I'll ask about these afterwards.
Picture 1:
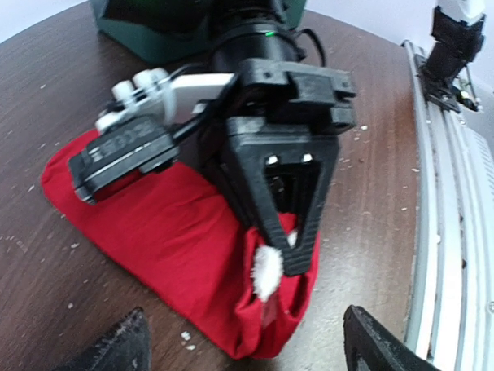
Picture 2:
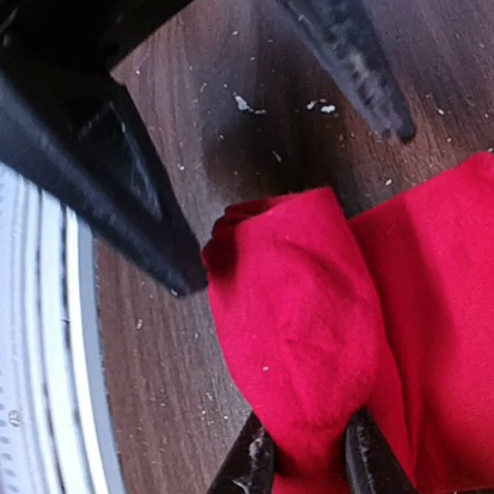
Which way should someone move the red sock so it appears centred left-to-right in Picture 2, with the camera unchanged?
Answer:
Left
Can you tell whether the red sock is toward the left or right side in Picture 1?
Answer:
Left
